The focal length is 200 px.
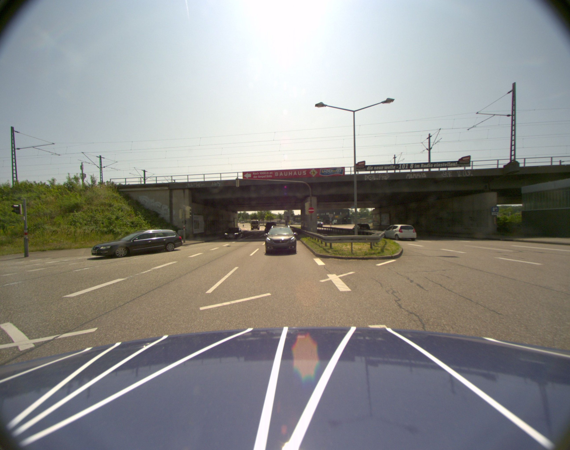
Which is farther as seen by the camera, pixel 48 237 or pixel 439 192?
pixel 439 192

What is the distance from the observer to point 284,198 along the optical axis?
2664cm

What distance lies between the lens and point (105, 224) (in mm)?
19178

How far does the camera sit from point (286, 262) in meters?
9.01

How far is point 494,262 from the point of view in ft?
28.0

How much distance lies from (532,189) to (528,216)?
2.55m

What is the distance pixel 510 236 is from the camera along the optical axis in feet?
66.0

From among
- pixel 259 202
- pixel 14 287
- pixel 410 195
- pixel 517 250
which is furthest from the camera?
pixel 259 202

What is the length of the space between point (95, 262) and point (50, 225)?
557 inches

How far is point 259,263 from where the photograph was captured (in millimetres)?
8818

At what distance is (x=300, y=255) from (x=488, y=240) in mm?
19889

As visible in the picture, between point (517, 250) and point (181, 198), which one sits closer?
point (517, 250)

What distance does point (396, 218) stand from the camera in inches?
1570

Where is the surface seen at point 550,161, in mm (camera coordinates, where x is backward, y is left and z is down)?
(-20499, -27066, -6742)

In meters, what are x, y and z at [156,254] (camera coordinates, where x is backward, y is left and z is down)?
(-13.06, 8.48, 1.79)

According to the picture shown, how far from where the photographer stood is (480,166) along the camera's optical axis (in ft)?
69.7

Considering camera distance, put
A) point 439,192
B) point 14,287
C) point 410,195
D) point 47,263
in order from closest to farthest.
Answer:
point 14,287 → point 47,263 → point 439,192 → point 410,195

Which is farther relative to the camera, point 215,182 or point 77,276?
point 215,182

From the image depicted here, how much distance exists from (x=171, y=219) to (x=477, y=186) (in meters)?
37.0

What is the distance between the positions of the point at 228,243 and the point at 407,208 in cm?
3253

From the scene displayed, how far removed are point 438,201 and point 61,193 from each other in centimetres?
4896

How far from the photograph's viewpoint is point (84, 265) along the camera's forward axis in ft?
31.6

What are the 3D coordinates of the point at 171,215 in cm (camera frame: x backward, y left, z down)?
(-2633, 1507, -158)
